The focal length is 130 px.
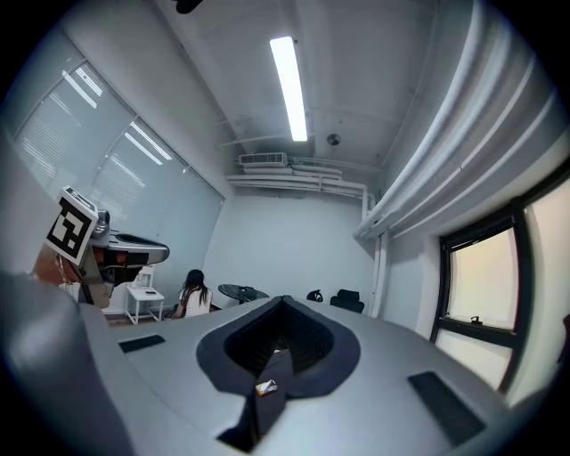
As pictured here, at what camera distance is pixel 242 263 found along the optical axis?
2351 millimetres

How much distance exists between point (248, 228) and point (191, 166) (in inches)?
58.40

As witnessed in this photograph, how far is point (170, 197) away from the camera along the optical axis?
5.138ft

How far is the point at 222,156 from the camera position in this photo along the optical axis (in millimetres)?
2327

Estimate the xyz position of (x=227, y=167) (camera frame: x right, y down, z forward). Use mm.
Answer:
(-1194, -1343, 2549)

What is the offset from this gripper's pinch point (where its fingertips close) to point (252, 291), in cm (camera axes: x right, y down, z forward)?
(-44.2, 79.5, 167.1)

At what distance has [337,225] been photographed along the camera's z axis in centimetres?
230.2

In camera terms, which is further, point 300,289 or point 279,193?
point 279,193

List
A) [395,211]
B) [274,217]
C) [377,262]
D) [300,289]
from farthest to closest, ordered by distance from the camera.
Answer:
1. [274,217]
2. [300,289]
3. [377,262]
4. [395,211]

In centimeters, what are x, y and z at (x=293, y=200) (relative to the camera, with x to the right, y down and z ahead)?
(18.0, -61.1, 261.7)

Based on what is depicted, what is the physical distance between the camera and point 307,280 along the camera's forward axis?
2.10 metres

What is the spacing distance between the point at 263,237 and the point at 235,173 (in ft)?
5.45

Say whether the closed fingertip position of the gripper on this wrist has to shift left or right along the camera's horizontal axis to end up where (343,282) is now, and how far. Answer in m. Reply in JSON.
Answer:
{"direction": "right", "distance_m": 0.957}

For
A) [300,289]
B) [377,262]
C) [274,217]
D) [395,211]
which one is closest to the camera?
[395,211]

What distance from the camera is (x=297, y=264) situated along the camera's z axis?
2.21 m

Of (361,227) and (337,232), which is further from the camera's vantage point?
(337,232)

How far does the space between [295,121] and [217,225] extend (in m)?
2.29

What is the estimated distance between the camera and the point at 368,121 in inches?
52.90

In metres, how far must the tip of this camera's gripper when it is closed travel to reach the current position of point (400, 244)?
2.08

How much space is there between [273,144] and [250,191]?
3.651 feet

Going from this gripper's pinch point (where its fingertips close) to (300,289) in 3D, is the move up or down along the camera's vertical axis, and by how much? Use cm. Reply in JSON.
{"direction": "down", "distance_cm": 89.2}

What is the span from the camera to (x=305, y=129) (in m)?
1.36

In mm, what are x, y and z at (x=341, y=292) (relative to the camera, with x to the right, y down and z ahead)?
(891, 950, 1898)

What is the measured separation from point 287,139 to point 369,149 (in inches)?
54.54

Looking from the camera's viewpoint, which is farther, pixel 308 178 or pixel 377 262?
pixel 308 178

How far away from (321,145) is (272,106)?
99.8 centimetres

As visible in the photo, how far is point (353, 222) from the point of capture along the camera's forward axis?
2.27 m
